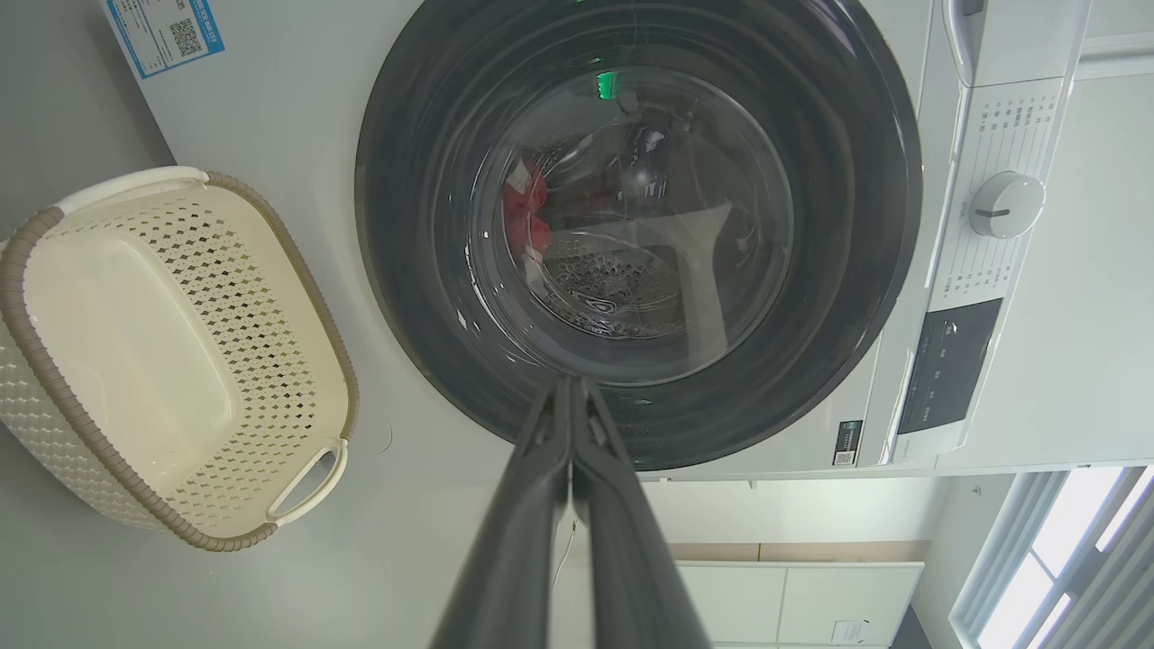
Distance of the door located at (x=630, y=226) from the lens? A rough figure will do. The camera is 0.44 meters from the door located at (x=630, y=226).
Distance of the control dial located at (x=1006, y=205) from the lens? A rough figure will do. The camera is 0.32 meters from the control dial located at (x=1006, y=205).
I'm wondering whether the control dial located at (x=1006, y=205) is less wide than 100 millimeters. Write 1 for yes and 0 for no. 1
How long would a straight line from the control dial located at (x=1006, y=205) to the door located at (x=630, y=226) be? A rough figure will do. That's roughly 0.30 meters.
